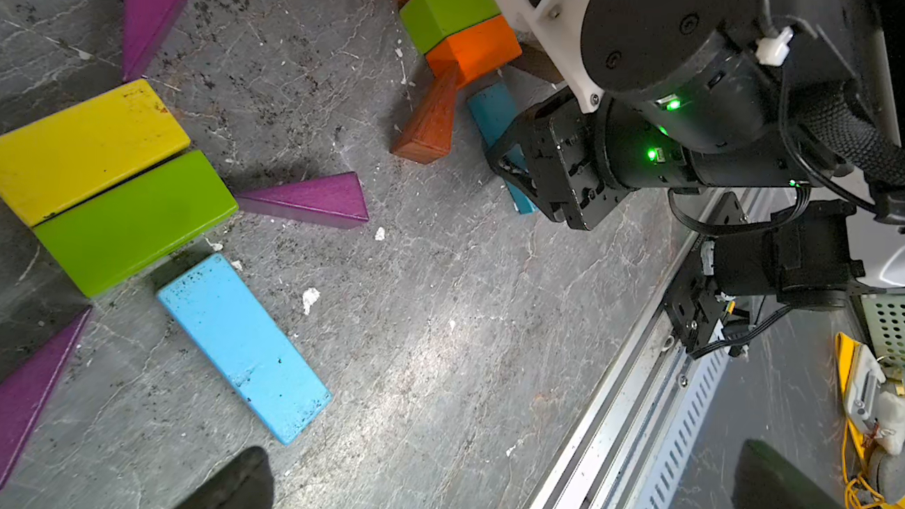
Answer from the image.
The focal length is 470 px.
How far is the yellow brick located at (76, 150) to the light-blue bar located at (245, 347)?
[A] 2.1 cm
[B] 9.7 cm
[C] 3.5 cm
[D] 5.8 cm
B
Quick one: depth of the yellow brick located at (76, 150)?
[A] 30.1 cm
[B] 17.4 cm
B
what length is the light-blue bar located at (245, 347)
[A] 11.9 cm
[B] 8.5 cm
B
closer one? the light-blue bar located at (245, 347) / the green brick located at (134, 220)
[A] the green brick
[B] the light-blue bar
A
